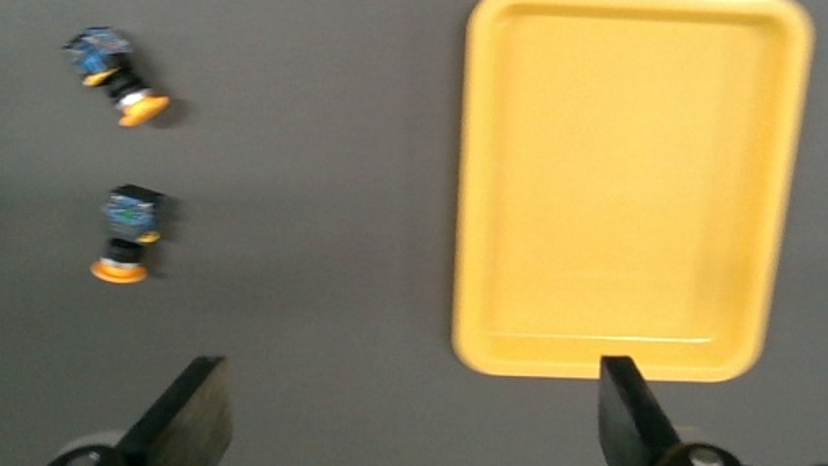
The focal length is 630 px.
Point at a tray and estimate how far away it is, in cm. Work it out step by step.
Pixel: (629, 133)
Opposite edges: (461, 176), (788, 192)
Apparent span = √((788 - 461)² + (192 - 176)²) = 327 px
Actual span ≈ 26.8 cm
Distance from the camera = focal length × actual span / apparent span = 630 × 26.8 / 327 = 51.6 cm
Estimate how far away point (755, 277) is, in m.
0.535
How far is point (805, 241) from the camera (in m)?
0.552
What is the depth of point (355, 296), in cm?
57.0
